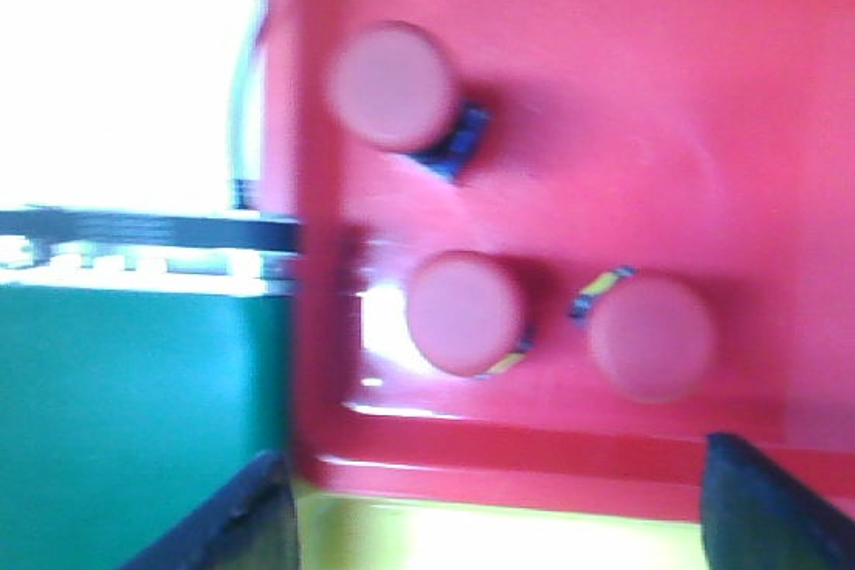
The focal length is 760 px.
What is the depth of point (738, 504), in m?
0.100
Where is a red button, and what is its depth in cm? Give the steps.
Pixel: (394, 81)
Edge pixels: (349, 42), (443, 136)
Size in pixels = √((443 - 349)² + (136 - 42)²) = 133 px
True size ≈ 3.9 cm
Depth = focal length × true size / size in pixels = 760 × 3.9 / 133 = 22.3 cm
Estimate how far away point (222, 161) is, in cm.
30.6
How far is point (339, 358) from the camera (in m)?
0.303
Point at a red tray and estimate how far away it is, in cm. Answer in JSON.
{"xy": [751, 120], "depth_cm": 29.5}
